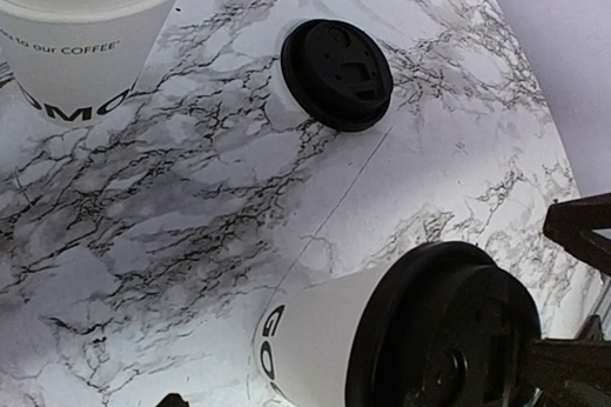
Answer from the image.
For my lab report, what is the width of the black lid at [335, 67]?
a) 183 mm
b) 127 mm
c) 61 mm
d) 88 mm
d)
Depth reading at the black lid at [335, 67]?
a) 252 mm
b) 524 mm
a)
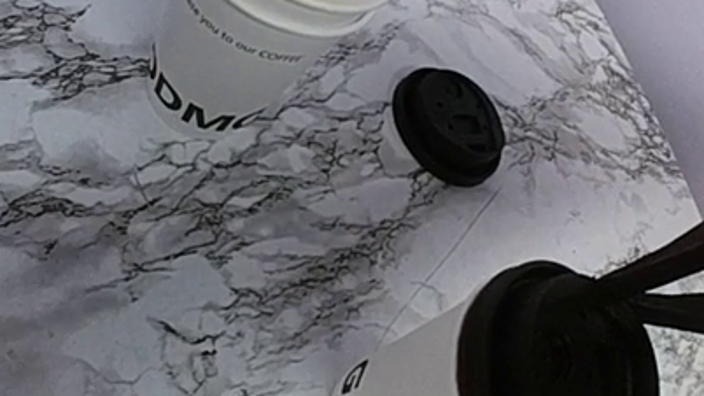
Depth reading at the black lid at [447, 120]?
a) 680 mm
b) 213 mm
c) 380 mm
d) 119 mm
c)
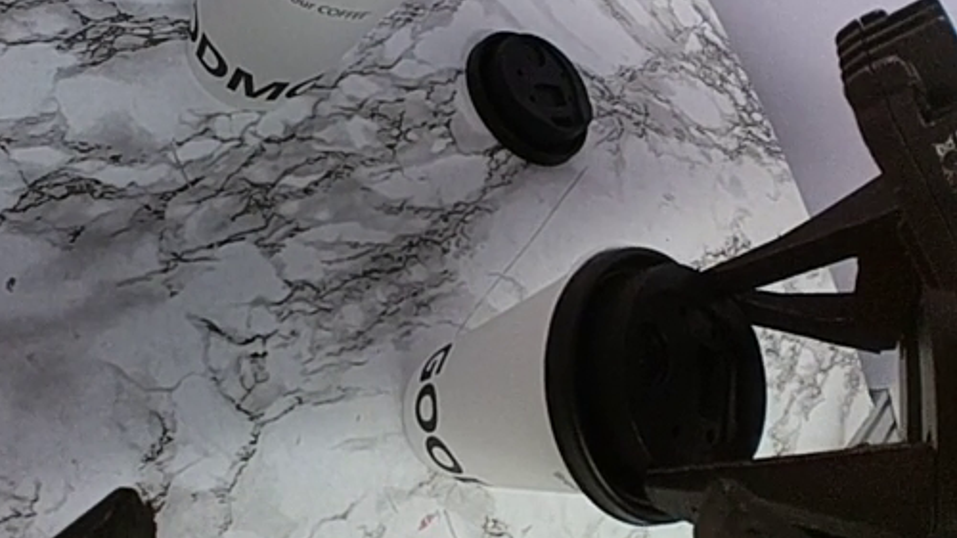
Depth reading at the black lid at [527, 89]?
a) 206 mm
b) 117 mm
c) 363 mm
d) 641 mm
c)
